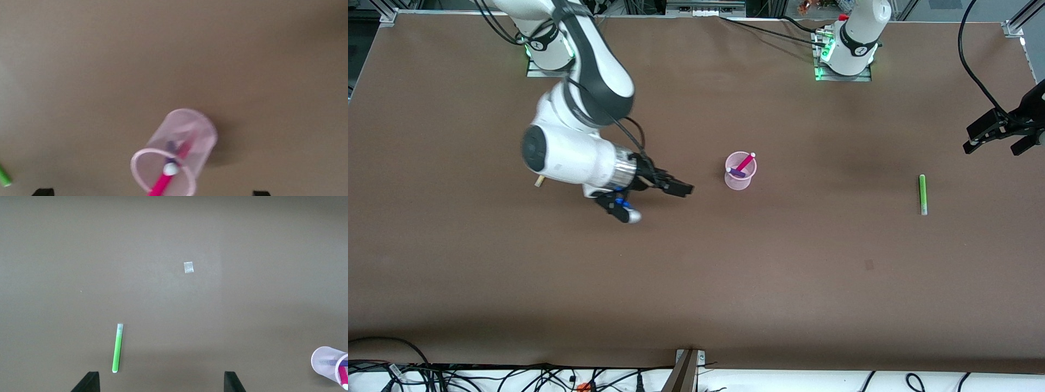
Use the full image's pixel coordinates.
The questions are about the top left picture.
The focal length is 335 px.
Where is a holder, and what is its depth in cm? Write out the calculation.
Position in the image: (194, 131)
Edge pixels: (148, 141), (203, 165)
Apparent size = sqrt((203 - 148)^2 + (165 - 141)^2) = 60 px
Physical size ≈ 8.3 cm
Distance = focal length * physical size / apparent size = 335 * 8.3 / 60 = 46.3 cm
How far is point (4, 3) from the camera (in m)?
0.541
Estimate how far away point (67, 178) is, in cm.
72.6
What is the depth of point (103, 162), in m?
0.643
